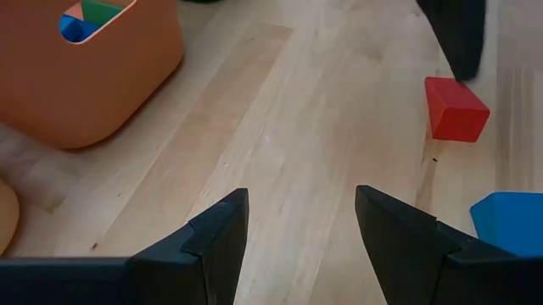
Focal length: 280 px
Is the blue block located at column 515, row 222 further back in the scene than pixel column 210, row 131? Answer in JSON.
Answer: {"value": false}
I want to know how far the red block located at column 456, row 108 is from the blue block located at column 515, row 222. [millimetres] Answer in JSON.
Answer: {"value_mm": 79}
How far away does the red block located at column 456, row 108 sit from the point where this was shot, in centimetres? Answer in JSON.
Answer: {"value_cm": 19}
